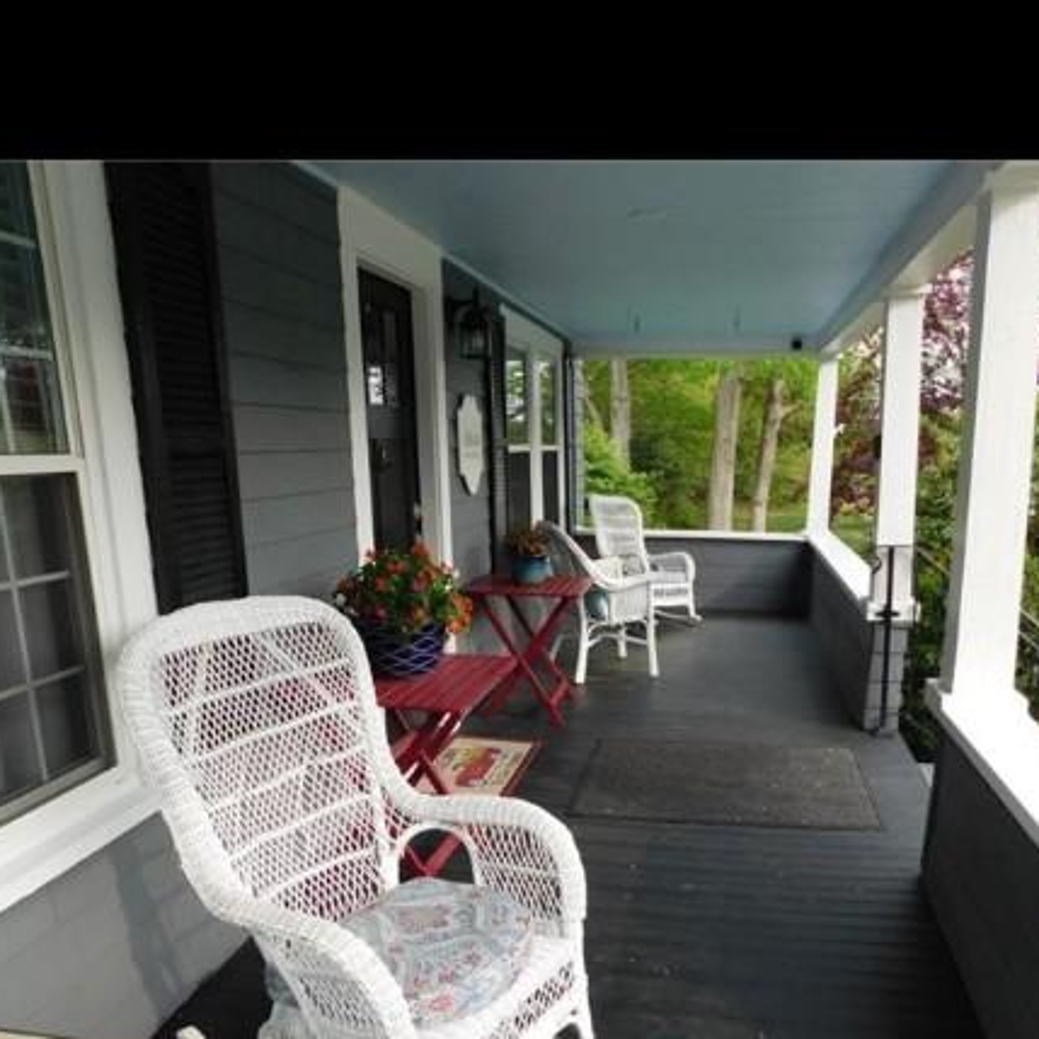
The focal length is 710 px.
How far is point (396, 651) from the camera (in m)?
2.349
